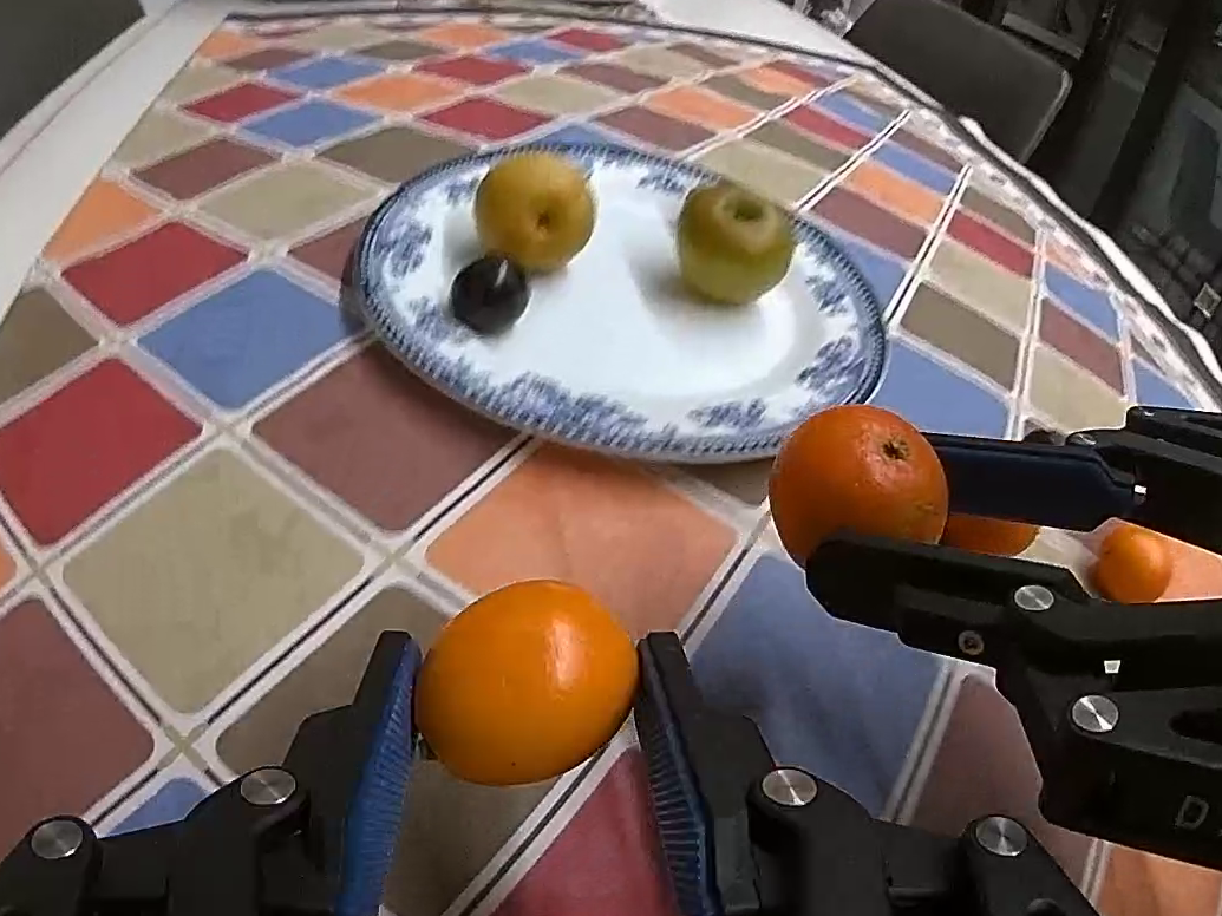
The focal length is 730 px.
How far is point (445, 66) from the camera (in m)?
0.477
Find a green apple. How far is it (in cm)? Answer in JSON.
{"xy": [734, 239], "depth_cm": 26.3}
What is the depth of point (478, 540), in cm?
20.2
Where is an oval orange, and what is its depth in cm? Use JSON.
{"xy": [524, 686], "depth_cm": 10.4}
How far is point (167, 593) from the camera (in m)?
0.179
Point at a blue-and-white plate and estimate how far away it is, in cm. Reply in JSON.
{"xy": [609, 361], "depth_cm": 25.5}
